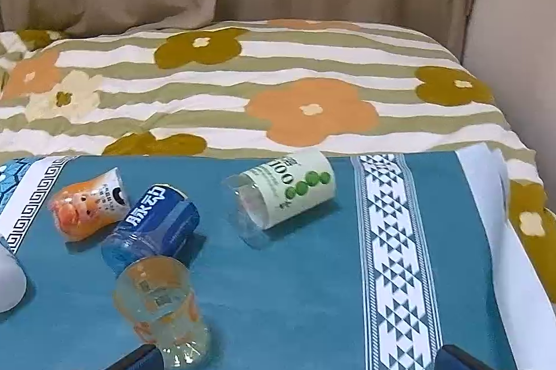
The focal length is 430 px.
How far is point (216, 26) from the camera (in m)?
1.21
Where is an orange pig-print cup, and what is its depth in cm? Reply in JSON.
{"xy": [88, 209], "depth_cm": 39.7}
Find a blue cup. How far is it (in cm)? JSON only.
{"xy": [153, 229], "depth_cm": 36.3}
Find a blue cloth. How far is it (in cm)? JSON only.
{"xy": [301, 297], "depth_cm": 38.7}
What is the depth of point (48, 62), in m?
1.11
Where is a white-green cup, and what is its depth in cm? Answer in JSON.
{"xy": [284, 189], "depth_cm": 40.3}
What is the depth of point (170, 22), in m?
1.25
